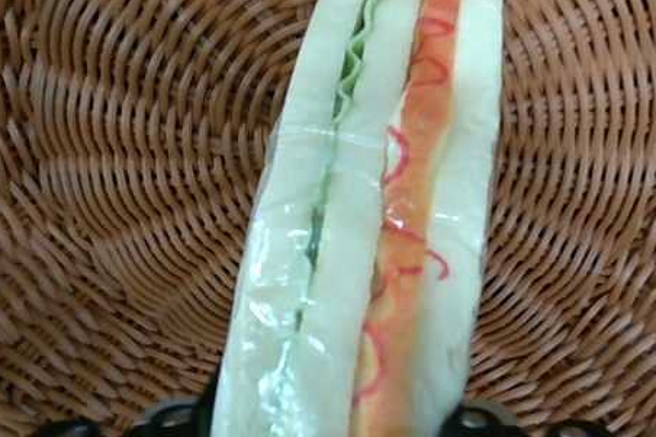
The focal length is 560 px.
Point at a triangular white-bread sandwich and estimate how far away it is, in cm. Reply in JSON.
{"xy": [343, 376], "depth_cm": 10.4}
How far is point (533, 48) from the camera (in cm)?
17.5
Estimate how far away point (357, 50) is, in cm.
13.4
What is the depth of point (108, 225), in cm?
19.7
